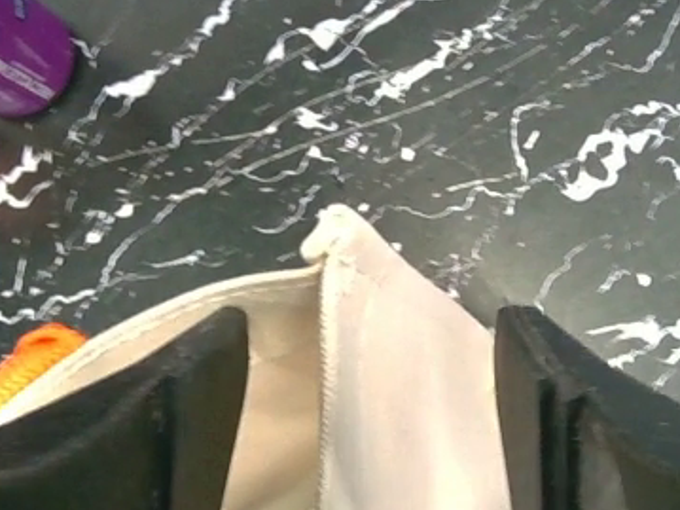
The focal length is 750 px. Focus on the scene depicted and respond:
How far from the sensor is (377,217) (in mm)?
387

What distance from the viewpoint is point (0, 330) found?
414 millimetres

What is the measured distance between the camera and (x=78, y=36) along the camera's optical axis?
42.3 centimetres

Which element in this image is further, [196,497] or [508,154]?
[508,154]

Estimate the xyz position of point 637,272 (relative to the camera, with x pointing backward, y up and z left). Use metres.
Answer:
(-0.363, -0.009, -0.150)

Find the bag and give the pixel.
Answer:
[411, 419]

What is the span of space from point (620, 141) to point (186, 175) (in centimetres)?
22.8

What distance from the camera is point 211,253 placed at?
1.310 feet

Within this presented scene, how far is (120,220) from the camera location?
1.342 feet

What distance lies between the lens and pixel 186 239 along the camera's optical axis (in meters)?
0.402

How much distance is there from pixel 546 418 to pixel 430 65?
309 millimetres

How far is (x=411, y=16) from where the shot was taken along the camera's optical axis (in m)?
0.394

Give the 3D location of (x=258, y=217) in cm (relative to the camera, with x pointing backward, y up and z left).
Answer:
(-39.7, 2.0, 4.2)

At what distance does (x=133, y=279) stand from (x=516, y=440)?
305 millimetres

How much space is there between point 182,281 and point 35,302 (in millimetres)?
81

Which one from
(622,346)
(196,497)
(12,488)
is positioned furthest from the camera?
(622,346)

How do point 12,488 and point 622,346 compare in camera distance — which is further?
point 622,346

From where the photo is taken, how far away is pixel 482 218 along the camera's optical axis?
37.8 cm
